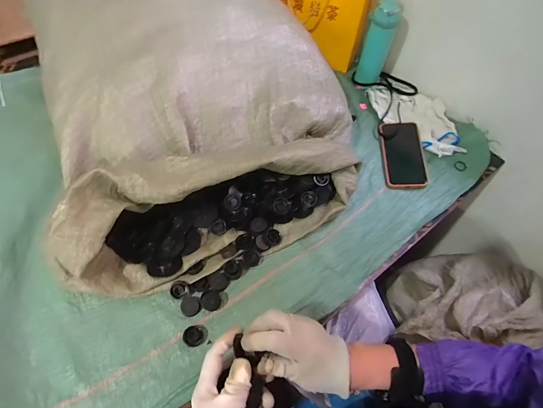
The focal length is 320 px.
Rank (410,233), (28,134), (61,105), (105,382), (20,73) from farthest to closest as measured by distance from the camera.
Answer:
(20,73) > (28,134) > (410,233) > (61,105) > (105,382)

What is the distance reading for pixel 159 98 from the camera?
1.632ft

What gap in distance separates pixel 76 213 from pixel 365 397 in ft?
1.464

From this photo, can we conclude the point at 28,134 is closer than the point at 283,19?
No

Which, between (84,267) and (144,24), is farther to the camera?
(144,24)

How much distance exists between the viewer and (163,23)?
1.627ft

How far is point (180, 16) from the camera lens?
0.502 meters

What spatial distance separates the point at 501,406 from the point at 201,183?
0.434 m

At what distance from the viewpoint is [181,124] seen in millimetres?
498

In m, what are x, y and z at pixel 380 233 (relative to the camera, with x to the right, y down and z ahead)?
(0.186, 0.050, 0.540)

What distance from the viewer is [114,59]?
48.7 centimetres

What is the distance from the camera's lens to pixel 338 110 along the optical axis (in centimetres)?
57.3

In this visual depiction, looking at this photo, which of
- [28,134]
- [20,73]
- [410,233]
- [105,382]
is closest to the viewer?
[105,382]

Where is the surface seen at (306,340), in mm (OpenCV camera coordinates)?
(37, 145, 336)

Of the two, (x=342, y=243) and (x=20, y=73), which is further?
(x=20, y=73)

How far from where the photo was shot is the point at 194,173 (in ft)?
1.543

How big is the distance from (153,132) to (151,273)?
21.8 centimetres

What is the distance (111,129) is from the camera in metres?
0.491

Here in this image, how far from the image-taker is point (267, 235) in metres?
0.528

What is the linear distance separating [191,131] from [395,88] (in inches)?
19.79

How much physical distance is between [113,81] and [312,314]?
0.467 meters

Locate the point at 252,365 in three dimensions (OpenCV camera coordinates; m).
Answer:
(-0.021, 0.179, 0.351)

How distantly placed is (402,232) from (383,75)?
1.434ft
